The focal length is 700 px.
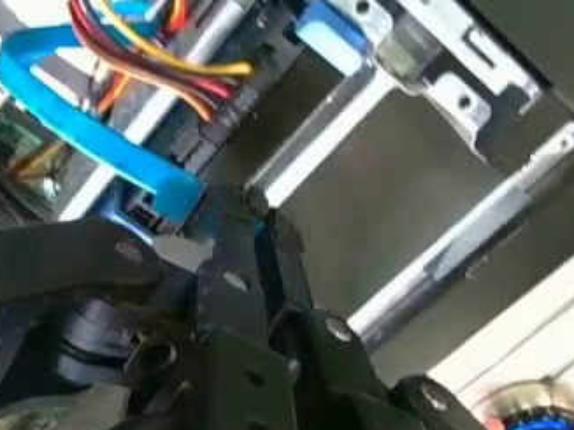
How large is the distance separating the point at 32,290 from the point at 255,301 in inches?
1.54

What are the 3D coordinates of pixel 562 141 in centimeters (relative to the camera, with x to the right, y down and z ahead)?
(6.5, -1.7, 17.9)

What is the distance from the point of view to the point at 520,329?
1.419ft

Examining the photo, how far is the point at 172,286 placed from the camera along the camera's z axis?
0.369ft

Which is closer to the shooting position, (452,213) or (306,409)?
(306,409)

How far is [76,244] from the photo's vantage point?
0.10 meters

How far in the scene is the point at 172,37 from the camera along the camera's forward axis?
0.22 metres

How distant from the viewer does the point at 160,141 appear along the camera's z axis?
0.19 meters

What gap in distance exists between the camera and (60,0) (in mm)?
303

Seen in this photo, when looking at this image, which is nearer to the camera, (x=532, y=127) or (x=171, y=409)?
(x=171, y=409)

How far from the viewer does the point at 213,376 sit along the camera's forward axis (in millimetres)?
84

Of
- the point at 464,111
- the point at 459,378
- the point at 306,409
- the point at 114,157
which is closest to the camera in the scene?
the point at 306,409

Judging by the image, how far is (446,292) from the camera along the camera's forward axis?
18.9 centimetres

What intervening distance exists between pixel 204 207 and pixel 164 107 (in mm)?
47

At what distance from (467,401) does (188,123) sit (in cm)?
33.9

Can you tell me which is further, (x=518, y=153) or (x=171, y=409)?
(x=518, y=153)

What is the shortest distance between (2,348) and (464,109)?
0.13 metres

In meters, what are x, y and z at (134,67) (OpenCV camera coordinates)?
(-0.037, -0.036, 0.169)

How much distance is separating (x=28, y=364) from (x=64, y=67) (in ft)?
0.79

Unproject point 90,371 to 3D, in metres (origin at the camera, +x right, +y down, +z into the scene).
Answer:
(-0.030, 0.024, 0.103)

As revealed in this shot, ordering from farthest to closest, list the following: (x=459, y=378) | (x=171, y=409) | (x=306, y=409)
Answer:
1. (x=459, y=378)
2. (x=306, y=409)
3. (x=171, y=409)

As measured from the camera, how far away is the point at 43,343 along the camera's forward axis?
0.10m
